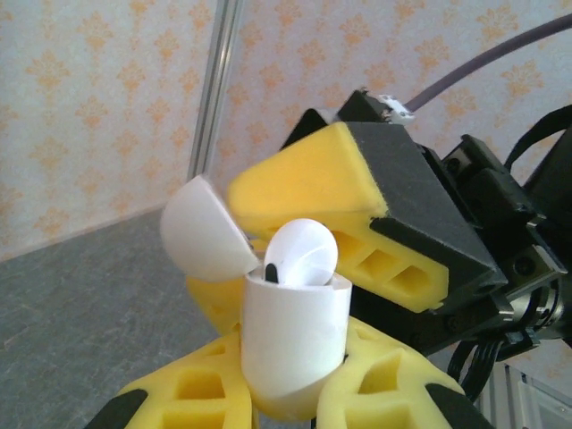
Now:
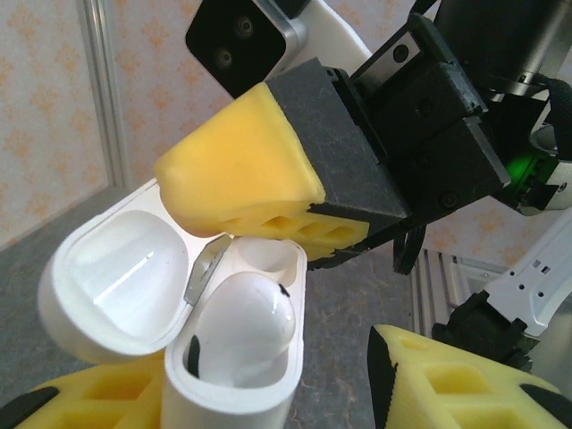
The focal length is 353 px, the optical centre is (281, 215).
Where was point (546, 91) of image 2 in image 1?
out of view
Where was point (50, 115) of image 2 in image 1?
[158, 126]
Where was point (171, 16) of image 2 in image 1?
[291, 64]
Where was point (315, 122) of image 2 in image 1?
moved
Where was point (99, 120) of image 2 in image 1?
[196, 139]
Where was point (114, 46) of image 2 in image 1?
[231, 79]
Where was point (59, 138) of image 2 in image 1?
[158, 147]
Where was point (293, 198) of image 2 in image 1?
moved
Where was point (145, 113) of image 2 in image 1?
[238, 143]
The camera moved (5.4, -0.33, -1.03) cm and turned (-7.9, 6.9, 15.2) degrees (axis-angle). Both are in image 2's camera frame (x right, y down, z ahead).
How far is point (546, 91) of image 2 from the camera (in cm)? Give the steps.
Same point in image 1: out of view, so can't triangulate
Depth: about 18.7 cm
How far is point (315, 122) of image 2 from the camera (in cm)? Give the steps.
Same point in image 1: it moved, so can't triangulate
Depth: about 9.3 cm
